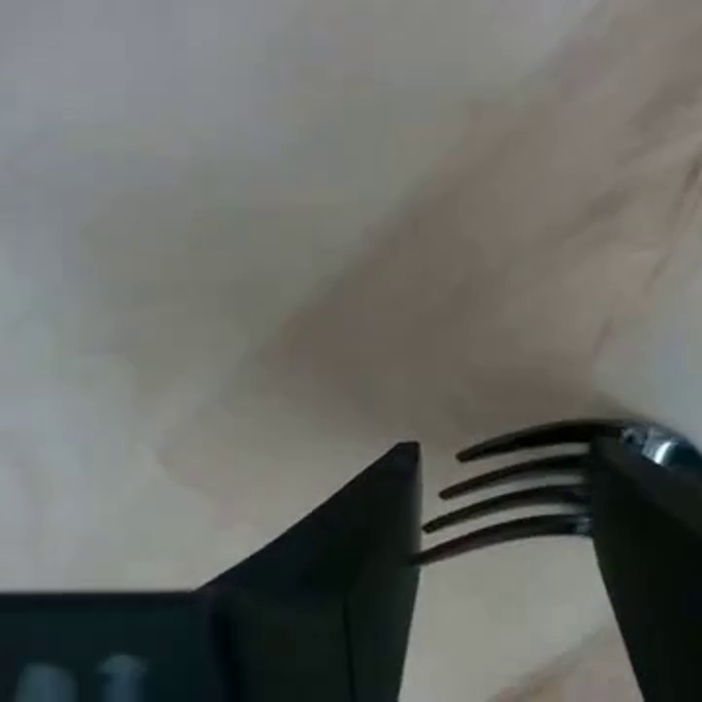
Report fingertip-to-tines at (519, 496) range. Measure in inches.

0.7 inches

